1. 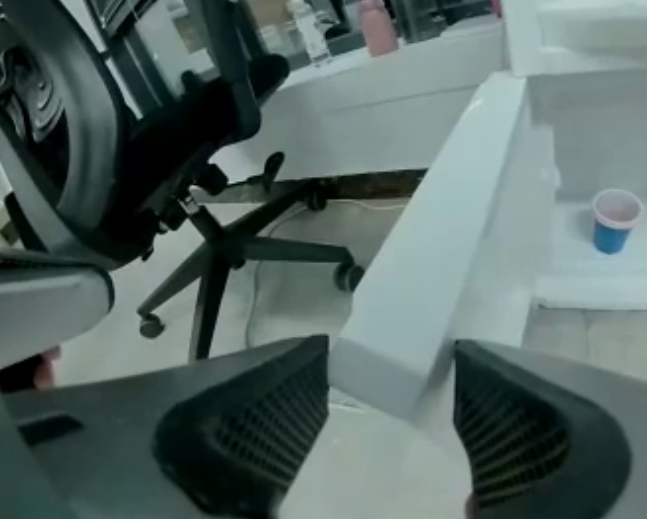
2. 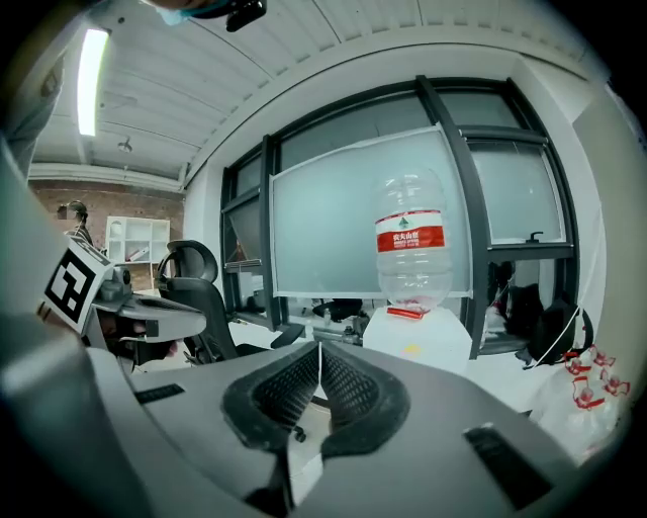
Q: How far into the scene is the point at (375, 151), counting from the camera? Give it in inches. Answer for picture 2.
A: 37.3 inches.
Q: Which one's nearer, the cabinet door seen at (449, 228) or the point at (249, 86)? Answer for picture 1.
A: The cabinet door seen at (449, 228).
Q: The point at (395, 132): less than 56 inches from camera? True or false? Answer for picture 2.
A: True.
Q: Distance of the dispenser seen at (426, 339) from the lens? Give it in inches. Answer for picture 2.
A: 12.5 inches.
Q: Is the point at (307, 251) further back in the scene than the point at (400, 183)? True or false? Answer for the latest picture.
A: True.
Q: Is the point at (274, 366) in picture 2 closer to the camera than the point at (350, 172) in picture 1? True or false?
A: True.
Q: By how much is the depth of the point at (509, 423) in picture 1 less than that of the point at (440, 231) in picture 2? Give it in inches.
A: 10.7 inches.
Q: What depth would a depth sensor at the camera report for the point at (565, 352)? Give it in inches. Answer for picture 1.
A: 14.1 inches.
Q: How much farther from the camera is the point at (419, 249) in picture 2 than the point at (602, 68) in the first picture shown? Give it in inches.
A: 8.5 inches.
